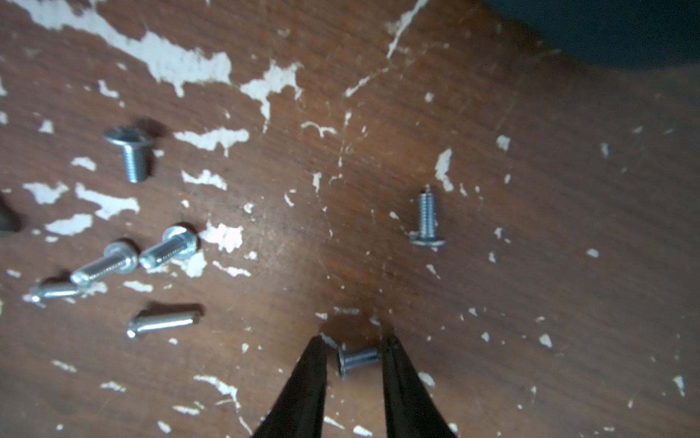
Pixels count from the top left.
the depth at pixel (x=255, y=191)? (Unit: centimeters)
The depth is 8.3 cm.
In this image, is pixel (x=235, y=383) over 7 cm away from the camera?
Yes.
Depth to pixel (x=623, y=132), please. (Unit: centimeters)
The camera is 7.4 cm from pixel (x=623, y=132).
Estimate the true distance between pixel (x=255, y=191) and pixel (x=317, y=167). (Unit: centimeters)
I get 2.3 cm.
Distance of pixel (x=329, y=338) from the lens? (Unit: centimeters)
Estimated at 9.7 cm.
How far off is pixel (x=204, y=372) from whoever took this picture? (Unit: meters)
The camera is 0.104 m from pixel (x=204, y=372).
